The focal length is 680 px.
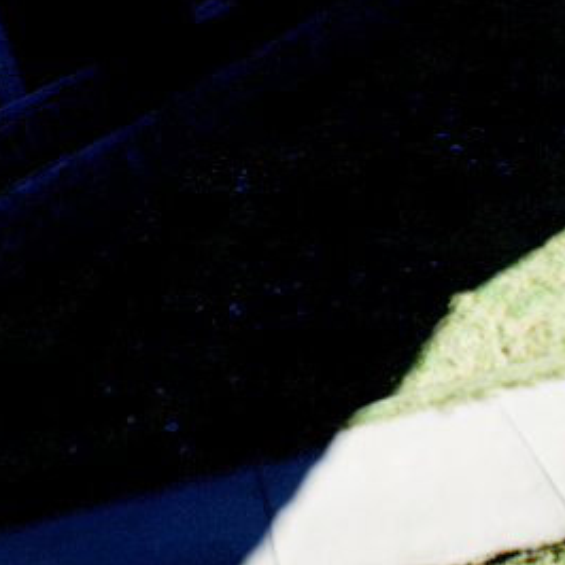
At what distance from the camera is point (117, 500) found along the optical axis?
5208 mm

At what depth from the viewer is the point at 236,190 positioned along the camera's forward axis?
929 cm

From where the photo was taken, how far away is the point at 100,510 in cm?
515

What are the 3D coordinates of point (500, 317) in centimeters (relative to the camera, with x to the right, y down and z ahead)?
(179, 21, 622)

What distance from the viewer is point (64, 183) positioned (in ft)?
29.1

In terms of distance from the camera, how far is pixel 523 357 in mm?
5791

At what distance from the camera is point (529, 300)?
20.8 ft

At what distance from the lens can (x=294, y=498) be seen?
4.97 metres

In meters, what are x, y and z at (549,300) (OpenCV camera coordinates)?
(2.22, 0.06, 6.29)

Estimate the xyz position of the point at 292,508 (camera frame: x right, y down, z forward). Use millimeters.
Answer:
(14, 1425, 4902)

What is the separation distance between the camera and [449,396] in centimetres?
545

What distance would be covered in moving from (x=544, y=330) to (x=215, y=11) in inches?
283

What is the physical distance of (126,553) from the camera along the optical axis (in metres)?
4.83
